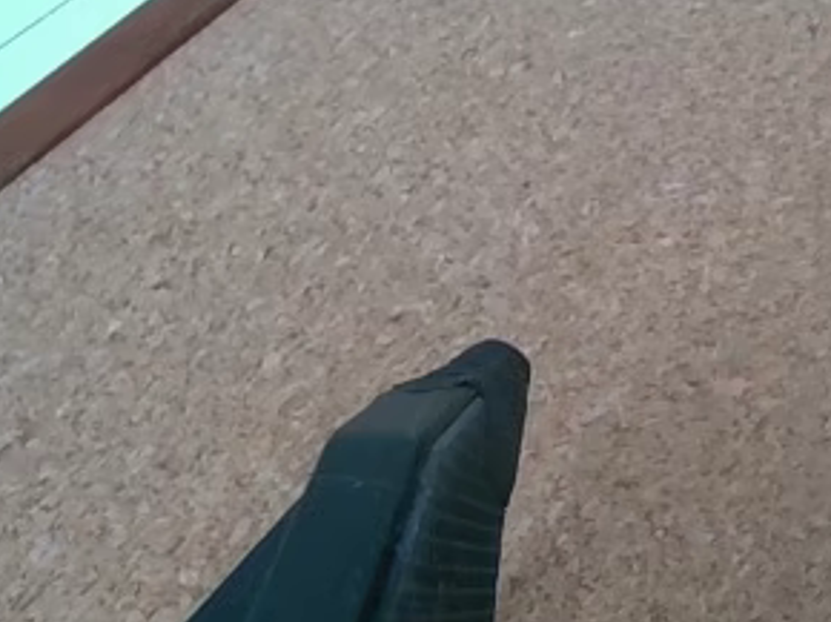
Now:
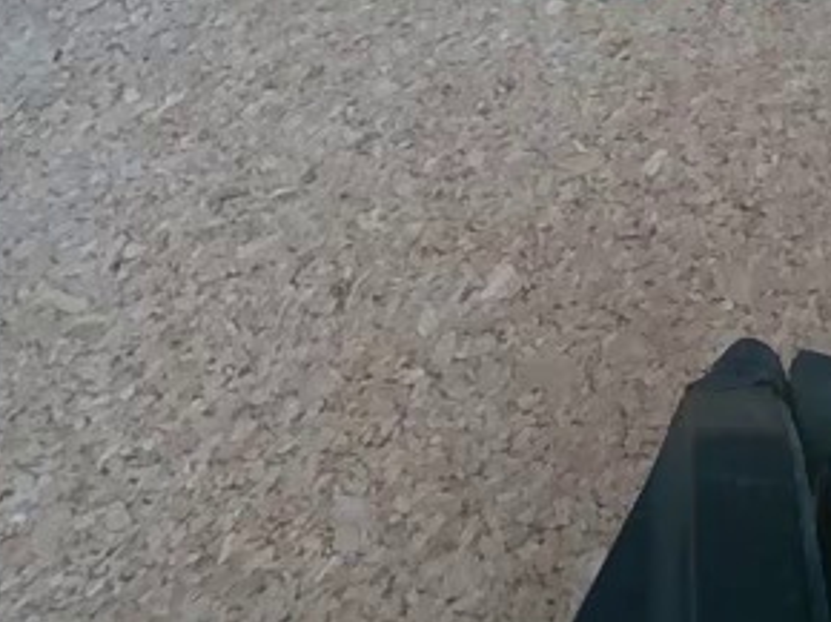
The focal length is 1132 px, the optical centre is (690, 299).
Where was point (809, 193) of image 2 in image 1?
out of view
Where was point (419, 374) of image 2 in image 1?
out of view
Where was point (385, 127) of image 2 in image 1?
out of view
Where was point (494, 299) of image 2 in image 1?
out of view
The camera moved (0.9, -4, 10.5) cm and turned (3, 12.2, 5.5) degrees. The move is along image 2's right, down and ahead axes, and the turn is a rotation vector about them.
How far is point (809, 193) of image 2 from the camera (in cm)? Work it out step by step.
In image 1: out of view, so can't triangulate
Estimated depth ≈ 13.0 cm
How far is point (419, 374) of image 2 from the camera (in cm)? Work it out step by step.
In image 1: out of view, so can't triangulate
Estimated depth ≈ 11.2 cm
